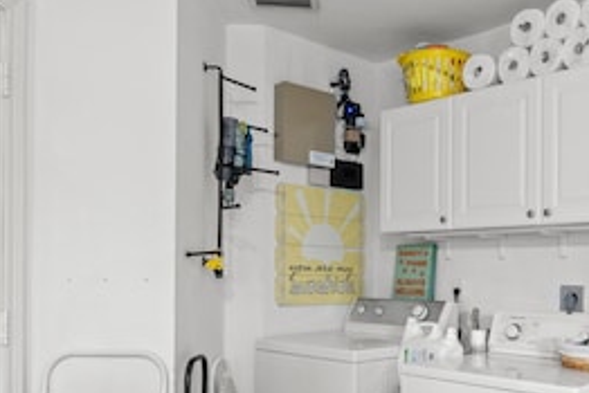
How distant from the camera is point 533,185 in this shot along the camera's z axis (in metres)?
2.41

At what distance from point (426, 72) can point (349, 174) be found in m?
0.73

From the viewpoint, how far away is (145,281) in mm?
2326

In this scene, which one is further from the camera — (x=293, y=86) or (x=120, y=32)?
(x=293, y=86)

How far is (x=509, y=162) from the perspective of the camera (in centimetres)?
251

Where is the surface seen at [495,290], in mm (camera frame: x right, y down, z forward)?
(988, 459, 2851)

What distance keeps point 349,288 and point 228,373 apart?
0.83 metres

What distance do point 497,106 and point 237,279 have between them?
1438 mm

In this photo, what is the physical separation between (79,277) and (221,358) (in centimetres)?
78

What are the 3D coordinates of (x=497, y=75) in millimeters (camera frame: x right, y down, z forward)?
(904, -531, 2662)

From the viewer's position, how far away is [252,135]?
3123mm

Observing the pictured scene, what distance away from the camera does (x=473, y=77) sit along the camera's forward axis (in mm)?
2719

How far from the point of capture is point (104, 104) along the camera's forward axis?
2.42m

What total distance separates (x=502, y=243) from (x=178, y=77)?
1.60 meters

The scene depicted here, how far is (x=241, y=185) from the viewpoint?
3.06 m

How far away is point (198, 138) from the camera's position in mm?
2683

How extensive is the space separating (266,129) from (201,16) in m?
0.62

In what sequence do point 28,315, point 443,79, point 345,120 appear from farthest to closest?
point 345,120 → point 443,79 → point 28,315

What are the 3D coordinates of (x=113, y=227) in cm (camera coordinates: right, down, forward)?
(-61, 13, 236)

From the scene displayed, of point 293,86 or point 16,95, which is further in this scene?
point 293,86

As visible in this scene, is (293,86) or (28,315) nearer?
(28,315)

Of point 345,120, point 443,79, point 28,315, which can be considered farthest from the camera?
point 345,120

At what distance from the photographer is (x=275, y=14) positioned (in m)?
3.07
